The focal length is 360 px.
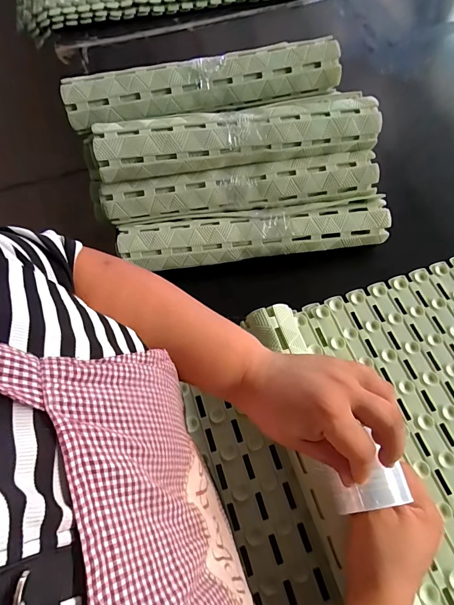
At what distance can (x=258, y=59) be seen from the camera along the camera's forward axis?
1.695 feet

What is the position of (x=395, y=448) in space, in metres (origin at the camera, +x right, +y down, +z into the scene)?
(0.126, 0.109, 0.273)

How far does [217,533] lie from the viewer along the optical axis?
0.916 feet

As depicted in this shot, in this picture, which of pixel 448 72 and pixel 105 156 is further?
pixel 448 72

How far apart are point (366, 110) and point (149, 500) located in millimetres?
544

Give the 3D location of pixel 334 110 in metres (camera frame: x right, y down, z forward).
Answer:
(0.150, -0.268, 0.508)

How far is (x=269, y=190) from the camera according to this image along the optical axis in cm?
52.9

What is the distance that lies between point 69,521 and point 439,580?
1.373 ft

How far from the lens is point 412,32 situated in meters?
0.839

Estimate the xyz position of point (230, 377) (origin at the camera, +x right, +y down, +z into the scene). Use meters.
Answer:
(0.003, 0.064, 0.309)

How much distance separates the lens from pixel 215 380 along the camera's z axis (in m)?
0.316

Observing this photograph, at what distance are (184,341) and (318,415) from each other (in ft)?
0.414

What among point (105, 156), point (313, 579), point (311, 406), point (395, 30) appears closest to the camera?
point (311, 406)

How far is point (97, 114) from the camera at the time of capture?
51.3 centimetres

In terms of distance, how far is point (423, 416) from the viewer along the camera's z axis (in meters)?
0.462

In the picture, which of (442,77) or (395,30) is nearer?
(442,77)

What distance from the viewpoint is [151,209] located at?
1.728 ft

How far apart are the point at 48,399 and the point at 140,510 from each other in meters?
0.079

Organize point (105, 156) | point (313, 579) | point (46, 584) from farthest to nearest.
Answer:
point (105, 156)
point (313, 579)
point (46, 584)

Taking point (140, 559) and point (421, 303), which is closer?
point (140, 559)

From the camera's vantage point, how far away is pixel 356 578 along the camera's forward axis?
0.289 m

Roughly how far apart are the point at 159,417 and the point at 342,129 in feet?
1.513

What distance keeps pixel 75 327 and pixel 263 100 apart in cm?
46.4
